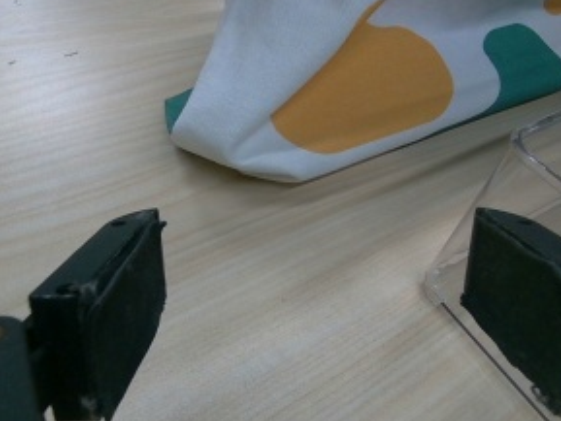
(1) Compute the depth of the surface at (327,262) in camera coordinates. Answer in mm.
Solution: 184 mm.
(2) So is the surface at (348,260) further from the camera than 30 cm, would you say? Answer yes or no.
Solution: No.
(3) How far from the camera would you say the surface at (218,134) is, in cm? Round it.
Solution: 18 cm.
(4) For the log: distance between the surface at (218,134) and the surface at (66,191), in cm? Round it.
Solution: 7 cm.
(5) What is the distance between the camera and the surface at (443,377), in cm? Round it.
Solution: 16 cm.
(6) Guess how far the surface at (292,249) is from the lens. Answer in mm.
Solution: 187 mm.
